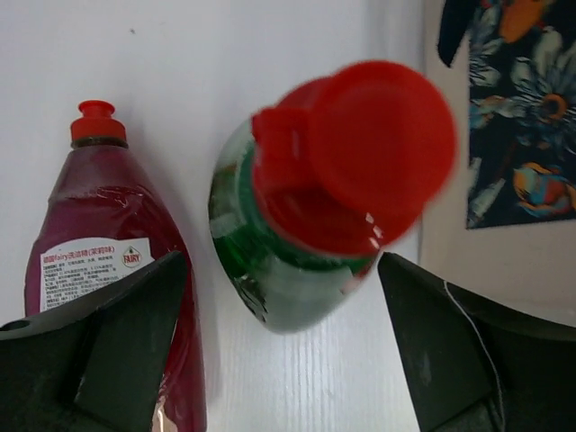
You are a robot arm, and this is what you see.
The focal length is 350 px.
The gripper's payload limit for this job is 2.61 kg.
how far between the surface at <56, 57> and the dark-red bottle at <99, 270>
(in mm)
159 millimetres
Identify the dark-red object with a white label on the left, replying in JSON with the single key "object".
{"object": "bottle"}
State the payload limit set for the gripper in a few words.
2.61 kg
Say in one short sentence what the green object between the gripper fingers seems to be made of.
It seems to be made of shiny, see-through plastic.
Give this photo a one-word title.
Bottles
